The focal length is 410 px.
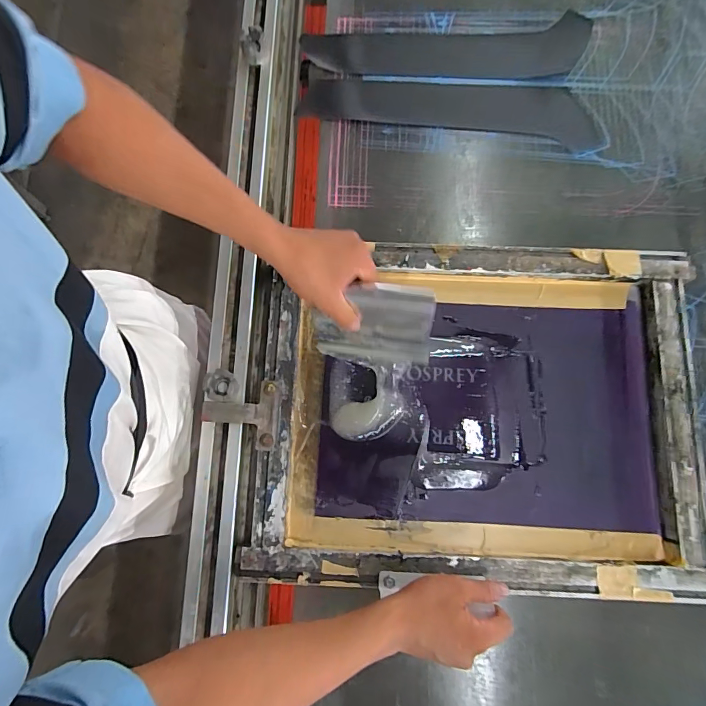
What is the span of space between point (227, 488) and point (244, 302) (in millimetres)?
239

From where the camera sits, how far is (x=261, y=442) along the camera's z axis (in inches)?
18.73

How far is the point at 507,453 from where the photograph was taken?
20.07 inches

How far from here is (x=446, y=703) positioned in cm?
43.5

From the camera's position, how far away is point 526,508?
19.44 inches

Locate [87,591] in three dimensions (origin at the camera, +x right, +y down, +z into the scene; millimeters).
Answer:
(-773, 695, 1107)

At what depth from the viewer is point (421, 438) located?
1.683ft

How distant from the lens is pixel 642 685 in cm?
44.2

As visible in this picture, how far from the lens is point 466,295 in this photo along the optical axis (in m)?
0.561

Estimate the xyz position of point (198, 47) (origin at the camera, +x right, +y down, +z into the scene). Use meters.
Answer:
(-0.660, -1.286, 1.779)

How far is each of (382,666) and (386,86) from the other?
2.617 ft

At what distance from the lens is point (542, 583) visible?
0.450 m

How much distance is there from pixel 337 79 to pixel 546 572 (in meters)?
0.739

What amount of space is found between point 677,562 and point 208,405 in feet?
1.862

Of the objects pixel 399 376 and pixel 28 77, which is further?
pixel 399 376

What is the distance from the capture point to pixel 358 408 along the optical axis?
0.517 meters

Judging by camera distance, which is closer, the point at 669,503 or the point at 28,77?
the point at 28,77

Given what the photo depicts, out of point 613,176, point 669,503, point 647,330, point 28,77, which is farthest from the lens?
point 613,176

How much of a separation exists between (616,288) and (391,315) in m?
0.336

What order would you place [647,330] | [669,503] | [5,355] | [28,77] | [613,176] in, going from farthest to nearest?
[613,176]
[647,330]
[669,503]
[28,77]
[5,355]

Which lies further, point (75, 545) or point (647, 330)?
point (647, 330)

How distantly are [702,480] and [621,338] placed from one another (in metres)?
0.191

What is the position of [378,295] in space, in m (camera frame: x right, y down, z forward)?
(0.026, -0.059, 0.435)
